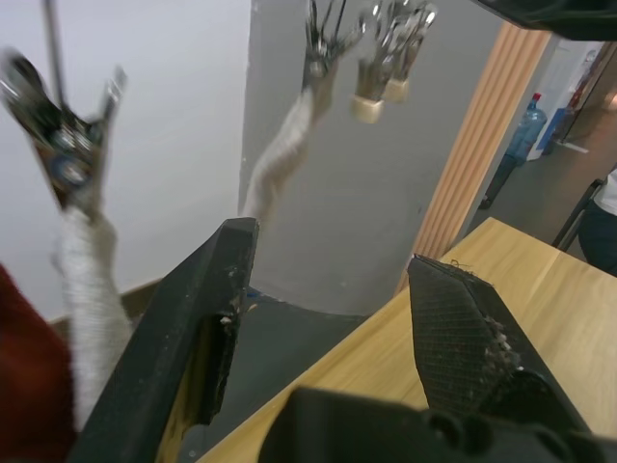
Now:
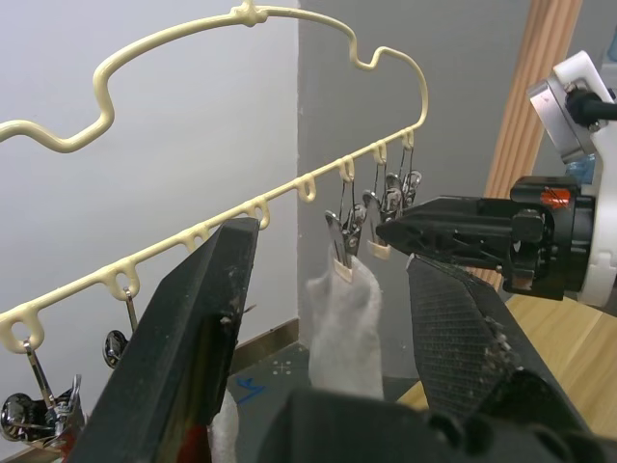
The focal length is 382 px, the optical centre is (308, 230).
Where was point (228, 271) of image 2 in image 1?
on the gripper
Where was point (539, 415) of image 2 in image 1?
on the gripper
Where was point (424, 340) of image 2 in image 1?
on the gripper
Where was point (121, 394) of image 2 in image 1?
on the gripper
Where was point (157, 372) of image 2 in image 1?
on the gripper
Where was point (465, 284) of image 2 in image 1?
on the gripper
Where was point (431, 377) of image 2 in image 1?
on the gripper
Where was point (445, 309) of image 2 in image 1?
on the gripper
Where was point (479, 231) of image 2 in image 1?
moved
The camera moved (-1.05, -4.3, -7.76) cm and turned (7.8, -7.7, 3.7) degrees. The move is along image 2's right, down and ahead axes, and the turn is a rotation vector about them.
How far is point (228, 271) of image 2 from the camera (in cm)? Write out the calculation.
Match in image 1: it moves with the camera, so can't triangulate
Estimated depth ≈ 7.5 cm
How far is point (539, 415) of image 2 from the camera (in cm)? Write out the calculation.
Match in image 1: it moves with the camera, so can't triangulate
Estimated depth ≈ 6.2 cm
